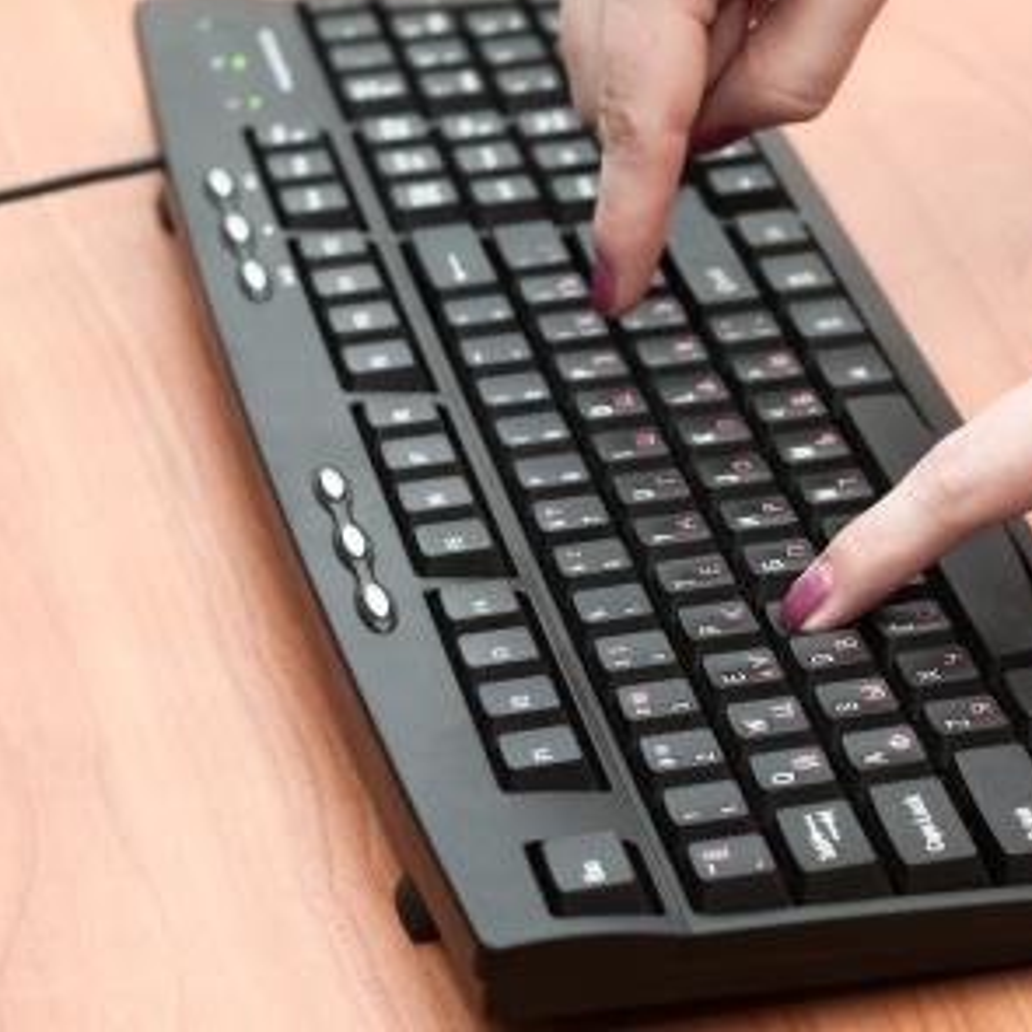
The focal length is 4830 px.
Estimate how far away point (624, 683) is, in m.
1.054
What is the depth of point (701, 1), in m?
1.206
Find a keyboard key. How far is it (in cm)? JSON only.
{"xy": [974, 557], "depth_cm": 111.2}
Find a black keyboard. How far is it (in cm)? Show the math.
Pixel: (634, 536)
Endpoints: (173, 1), (991, 956)
Size in pixels = sqrt((991 - 173)^2 + (956 - 1)^2) = 1257 px
Actual size ≈ 28.5 cm
Depth = focal length * actual size / size in pixels = 4830 * 28.5 / 1257 = 109.5 cm
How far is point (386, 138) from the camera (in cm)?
126.4
